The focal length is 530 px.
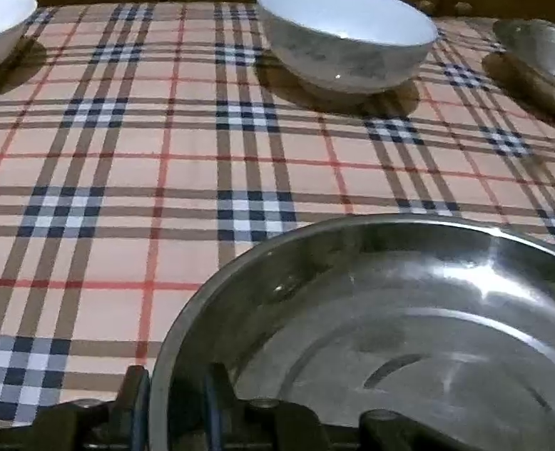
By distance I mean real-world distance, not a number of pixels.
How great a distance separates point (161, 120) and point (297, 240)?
0.15 meters

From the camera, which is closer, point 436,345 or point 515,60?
point 436,345

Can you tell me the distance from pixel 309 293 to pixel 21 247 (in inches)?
5.16

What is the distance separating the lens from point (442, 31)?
51.0cm

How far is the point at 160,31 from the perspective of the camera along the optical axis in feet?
1.39

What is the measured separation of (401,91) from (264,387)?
28.1cm

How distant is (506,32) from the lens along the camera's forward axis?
438mm

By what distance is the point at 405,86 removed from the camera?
395mm

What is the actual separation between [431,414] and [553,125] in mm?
312

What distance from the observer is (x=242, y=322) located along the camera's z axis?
0.608ft

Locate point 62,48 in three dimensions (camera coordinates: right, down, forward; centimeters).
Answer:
(-16.9, -14.7, 39.0)

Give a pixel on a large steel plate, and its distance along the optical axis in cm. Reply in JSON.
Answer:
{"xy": [430, 341], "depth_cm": 20.7}

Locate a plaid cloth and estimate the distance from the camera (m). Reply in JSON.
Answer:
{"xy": [125, 169], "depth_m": 0.273}

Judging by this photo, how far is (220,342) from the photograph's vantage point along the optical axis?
175 mm

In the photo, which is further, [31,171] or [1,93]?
[1,93]

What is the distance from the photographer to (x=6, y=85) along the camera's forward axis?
33.8 centimetres

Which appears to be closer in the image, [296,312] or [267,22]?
[296,312]

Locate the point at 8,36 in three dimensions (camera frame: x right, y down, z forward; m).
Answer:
(-0.173, -0.130, 0.305)

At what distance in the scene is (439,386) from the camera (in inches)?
7.60
